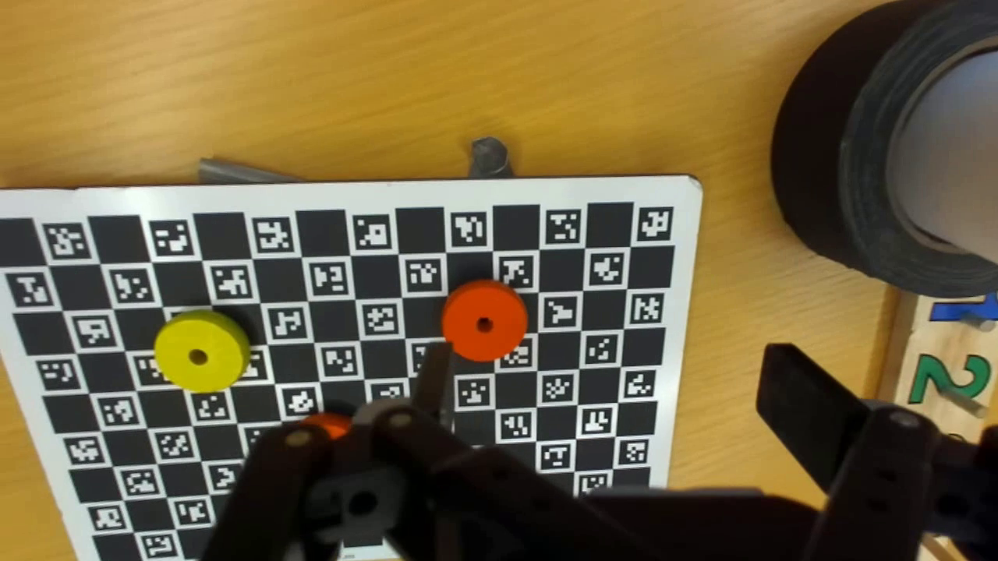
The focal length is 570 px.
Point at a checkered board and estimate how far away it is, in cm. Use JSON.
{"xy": [546, 192], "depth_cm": 23.6}
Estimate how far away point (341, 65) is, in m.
0.234
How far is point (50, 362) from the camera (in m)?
0.246
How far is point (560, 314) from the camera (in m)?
0.257
